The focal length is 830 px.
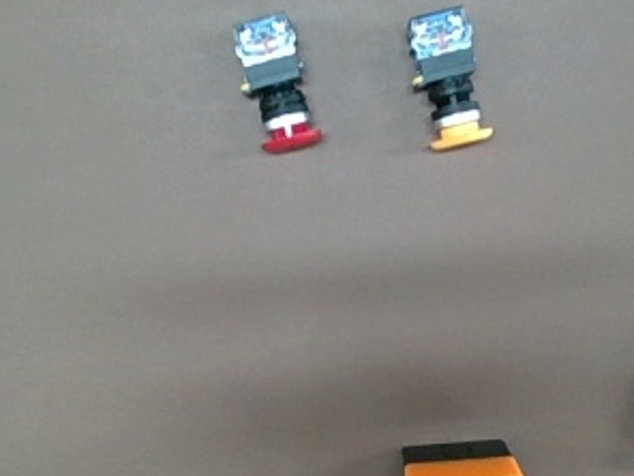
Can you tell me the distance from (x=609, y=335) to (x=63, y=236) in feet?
1.204

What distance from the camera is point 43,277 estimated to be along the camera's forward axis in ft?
1.811

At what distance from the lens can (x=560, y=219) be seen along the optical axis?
1.758 feet

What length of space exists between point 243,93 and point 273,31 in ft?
0.151

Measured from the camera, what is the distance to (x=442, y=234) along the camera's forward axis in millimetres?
540

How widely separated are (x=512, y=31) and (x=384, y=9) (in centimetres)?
8.2

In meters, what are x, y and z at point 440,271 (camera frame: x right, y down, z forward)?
(0.081, 0.022, 0.543)

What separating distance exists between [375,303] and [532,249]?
108 millimetres

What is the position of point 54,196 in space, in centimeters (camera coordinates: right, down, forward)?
(-17.0, -2.7, 54.5)

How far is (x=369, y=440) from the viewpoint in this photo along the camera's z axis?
56.0 centimetres

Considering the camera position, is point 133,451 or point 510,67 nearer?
point 510,67

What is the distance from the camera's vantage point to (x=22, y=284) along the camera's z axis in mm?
553

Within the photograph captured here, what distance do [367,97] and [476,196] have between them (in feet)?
0.310

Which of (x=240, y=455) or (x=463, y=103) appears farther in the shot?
(x=240, y=455)

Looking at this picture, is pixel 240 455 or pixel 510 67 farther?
pixel 240 455

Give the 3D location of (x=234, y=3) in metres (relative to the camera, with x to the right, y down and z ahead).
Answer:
(-0.051, -0.146, 0.525)

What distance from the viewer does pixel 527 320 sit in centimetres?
54.5

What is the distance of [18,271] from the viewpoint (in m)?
0.552

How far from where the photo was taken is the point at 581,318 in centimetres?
54.4

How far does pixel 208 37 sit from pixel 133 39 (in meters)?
0.047

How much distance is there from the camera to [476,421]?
556 mm
